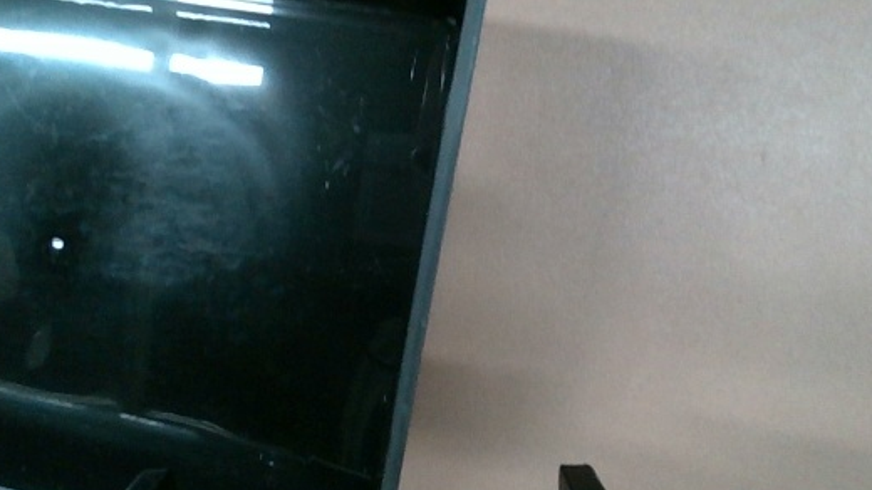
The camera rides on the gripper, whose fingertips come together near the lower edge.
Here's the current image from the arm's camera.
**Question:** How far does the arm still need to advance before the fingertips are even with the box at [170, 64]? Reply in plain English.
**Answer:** The box at [170, 64]: 92 mm.

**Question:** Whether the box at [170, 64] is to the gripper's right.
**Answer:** No.

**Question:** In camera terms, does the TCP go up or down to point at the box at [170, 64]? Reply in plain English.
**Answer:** Nudge it up.

